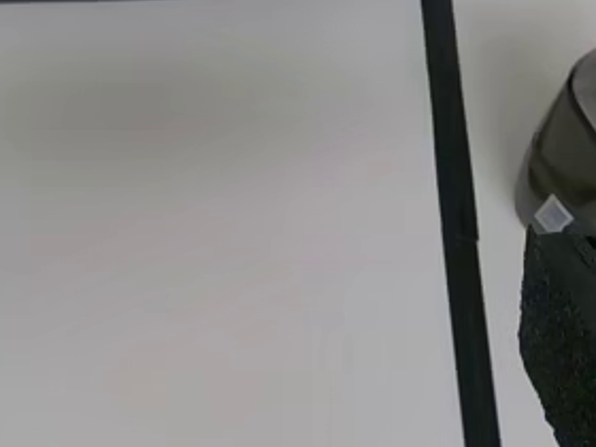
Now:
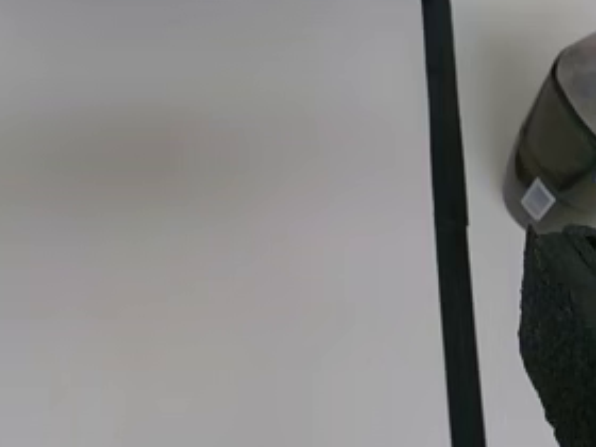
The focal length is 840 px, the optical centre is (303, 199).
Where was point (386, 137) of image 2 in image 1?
[387, 146]
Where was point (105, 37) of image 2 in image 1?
[81, 48]
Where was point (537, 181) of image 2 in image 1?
[553, 198]
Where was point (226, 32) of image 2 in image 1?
[211, 37]
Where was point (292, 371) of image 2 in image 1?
[297, 408]
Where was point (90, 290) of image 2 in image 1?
[78, 329]
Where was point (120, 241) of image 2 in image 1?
[107, 274]
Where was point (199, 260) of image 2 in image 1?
[192, 291]
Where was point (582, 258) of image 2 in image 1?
on the gripper
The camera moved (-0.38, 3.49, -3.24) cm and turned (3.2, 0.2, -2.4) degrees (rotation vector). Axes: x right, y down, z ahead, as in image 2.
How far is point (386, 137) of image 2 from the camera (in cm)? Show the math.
In image 1: (387, 146)
Lens distortion: small
Corrected for the turn = (387, 146) rotated by (-3.2, -0.2, 2.4) degrees = (385, 196)
Disparity in y = 196 - 137 = 59 px
Pixels from centre = 196 - 199 = -3 px
Depth = (focal length * move down - pixels from centre * move ahead) / disparity = (840 * 3.49 - (-3) * (-3.24)) / 59 = (2931.6 - 9.72) / 59 = 2921.88 / 59 = 49.5 cm
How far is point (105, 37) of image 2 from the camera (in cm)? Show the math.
In image 1: (81, 48)
Lens distortion: small
Corrected for the turn = (81, 48) rotated by (-3.2, -0.2, 2.4) degrees = (85, 87)
Disparity in y = 87 - 37 = 50 px
Pixels from centre = 87 - 199 = -112 px
Depth = (focal length * move down - pixels from centre * move ahead) / disparity = (840 * 3.49 - (-112) * (-3.24)) / 50 = (2931.6 - 362.88) / 50 = 2568.72 / 50 = 51.4 cm
